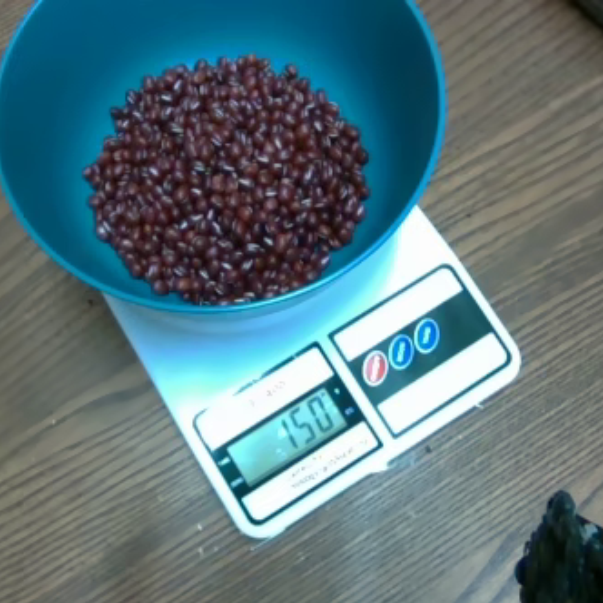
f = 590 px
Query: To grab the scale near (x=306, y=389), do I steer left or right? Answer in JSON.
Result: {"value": "right"}
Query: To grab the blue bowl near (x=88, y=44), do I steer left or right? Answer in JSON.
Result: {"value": "left"}
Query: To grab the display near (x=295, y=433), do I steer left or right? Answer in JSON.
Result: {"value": "right"}
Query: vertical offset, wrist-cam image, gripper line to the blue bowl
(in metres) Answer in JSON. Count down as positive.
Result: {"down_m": -0.071}
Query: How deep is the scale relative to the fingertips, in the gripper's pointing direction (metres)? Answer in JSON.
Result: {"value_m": 0.158}
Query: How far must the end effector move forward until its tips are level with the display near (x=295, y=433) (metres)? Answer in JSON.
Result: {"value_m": 0.146}
